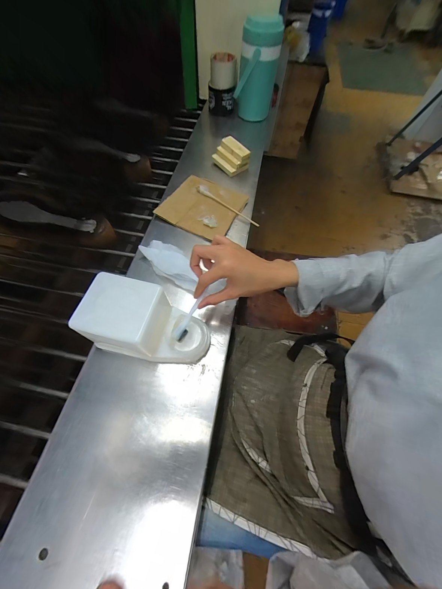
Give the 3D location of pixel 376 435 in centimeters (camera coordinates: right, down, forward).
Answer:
(15.6, 14.2, 22.4)

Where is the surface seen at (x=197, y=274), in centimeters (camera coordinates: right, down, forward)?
(-3.7, -3.2, 34.7)

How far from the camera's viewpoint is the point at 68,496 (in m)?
0.305

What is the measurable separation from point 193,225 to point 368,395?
45.6 centimetres

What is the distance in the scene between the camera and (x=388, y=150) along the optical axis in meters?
2.117

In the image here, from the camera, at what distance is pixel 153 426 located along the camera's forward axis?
0.347 metres

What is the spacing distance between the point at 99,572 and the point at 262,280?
0.416 metres

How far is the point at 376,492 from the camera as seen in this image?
0.205m

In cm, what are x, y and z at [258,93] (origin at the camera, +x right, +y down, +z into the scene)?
(13.1, -70.1, 77.3)

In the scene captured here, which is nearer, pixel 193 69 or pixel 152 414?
pixel 152 414

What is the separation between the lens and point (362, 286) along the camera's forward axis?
13.60 inches

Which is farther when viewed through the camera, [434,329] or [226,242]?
[226,242]

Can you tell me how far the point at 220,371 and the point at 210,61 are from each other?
2.910 feet

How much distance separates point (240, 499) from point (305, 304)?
35.2cm

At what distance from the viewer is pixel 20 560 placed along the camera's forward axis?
27.3 cm

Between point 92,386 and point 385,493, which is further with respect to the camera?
point 92,386

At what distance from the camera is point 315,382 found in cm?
37.4

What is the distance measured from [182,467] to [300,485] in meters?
0.185

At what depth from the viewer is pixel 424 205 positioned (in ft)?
6.017

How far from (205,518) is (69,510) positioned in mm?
210

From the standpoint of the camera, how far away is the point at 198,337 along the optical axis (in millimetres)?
379

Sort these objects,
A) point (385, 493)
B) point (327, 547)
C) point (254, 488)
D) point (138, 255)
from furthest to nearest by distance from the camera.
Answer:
point (138, 255) > point (254, 488) > point (327, 547) > point (385, 493)

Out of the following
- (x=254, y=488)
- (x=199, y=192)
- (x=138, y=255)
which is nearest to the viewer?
(x=254, y=488)
